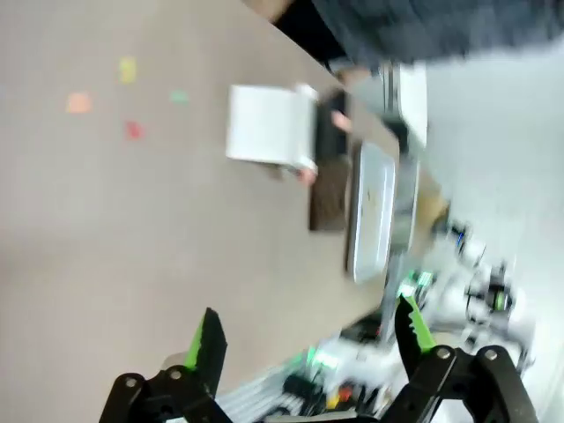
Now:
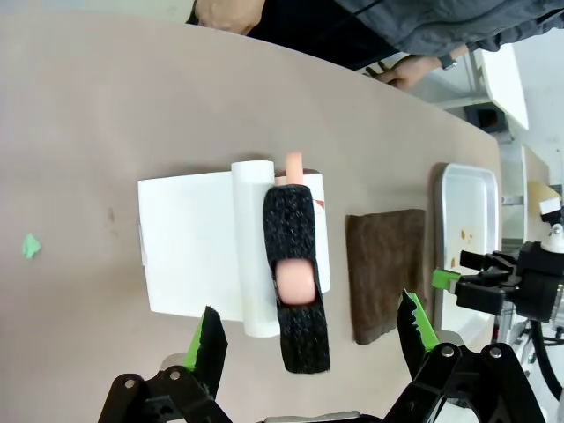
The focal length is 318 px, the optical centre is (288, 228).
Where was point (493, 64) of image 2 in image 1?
[407, 88]
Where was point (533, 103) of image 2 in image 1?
[434, 131]
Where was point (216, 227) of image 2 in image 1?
[284, 115]
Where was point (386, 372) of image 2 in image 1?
[321, 269]
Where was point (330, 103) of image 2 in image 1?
[315, 81]
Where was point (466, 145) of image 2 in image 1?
[378, 136]
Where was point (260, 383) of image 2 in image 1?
[263, 235]
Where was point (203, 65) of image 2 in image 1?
[269, 38]
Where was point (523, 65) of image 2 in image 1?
[432, 97]
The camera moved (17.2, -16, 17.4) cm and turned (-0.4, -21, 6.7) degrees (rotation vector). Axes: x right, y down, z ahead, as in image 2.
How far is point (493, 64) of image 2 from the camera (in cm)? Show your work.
In image 1: (407, 88)
Lens distortion: too large to triangulate
Depth by eye ≈ 84.0 cm
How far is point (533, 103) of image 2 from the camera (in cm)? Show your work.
In image 1: (434, 131)
Lens distortion: too large to triangulate
Depth by eye ≈ 299.8 cm
